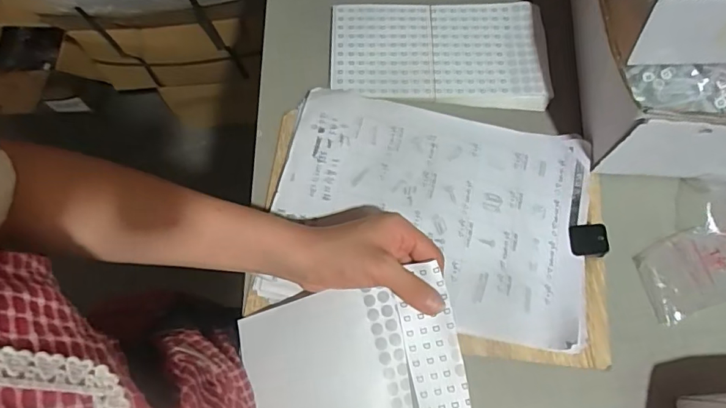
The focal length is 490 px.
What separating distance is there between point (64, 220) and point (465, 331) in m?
0.330

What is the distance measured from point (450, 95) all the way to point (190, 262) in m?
0.306

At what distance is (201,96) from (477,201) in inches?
39.41

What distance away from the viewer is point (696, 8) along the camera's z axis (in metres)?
0.396

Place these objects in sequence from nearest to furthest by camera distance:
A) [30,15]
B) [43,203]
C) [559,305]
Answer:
1. [43,203]
2. [559,305]
3. [30,15]

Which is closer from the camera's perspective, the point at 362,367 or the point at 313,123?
the point at 362,367

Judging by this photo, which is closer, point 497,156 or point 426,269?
point 426,269

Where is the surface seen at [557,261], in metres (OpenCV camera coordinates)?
(0.179, 0.053, 0.451)

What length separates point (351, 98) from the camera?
19.93 inches

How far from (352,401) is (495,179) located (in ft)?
0.803

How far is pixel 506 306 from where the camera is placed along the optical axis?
436 millimetres

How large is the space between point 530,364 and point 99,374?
340 mm

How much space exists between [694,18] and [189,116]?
123.3 cm

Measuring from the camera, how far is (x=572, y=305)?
434 mm

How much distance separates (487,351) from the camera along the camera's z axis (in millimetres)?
428

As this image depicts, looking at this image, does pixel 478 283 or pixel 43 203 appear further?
pixel 478 283

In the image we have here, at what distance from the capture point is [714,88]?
45.3 centimetres

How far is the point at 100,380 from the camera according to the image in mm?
222

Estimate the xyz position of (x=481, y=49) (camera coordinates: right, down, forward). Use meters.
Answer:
(0.128, -0.167, 0.529)

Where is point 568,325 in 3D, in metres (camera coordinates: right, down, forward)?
(0.178, 0.105, 0.424)

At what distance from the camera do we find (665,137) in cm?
45.4

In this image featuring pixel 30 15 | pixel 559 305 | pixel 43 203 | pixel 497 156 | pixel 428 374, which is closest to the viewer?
pixel 43 203

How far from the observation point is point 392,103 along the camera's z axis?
0.508 metres
